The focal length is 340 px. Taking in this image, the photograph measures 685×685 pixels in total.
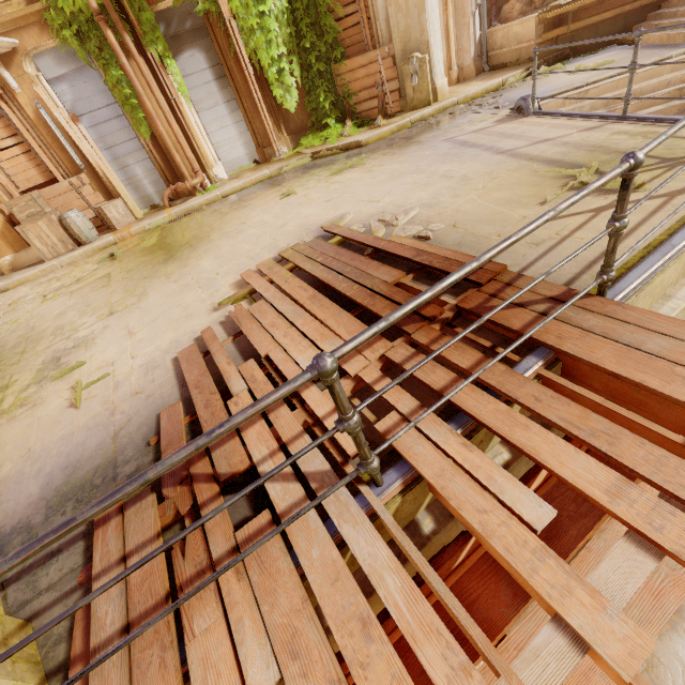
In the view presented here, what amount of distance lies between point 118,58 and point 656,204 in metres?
11.0

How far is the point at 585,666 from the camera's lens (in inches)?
64.2

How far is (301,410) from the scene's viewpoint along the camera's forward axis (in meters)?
2.43

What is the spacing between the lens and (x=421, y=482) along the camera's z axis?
6.16ft

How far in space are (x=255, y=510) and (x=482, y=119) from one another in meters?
8.79

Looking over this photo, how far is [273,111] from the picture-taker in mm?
10320

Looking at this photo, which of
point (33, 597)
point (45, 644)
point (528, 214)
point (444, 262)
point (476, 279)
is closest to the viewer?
point (45, 644)

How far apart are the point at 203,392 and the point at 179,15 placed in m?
10.8

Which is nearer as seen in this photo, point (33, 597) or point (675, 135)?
point (33, 597)

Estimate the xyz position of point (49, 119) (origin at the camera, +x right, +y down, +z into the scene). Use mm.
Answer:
(-7272, -5543, 8508)

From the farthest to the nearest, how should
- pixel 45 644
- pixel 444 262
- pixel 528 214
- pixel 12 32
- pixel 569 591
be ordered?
pixel 12 32, pixel 528 214, pixel 444 262, pixel 45 644, pixel 569 591

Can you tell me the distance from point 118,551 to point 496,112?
9586 mm

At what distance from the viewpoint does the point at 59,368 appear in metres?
4.33

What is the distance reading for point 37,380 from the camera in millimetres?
4254

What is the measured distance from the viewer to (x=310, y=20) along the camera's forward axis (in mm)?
9352

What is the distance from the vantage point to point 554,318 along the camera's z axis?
233cm

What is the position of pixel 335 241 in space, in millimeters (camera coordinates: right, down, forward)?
(-93, -1349, 4566)

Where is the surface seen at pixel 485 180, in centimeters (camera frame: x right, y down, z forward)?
(202, -229, 484)

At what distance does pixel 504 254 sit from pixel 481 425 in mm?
2001

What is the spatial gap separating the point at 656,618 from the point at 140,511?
9.35 ft

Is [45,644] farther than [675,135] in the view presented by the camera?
No

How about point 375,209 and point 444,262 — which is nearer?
point 444,262

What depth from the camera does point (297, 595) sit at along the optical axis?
1535mm
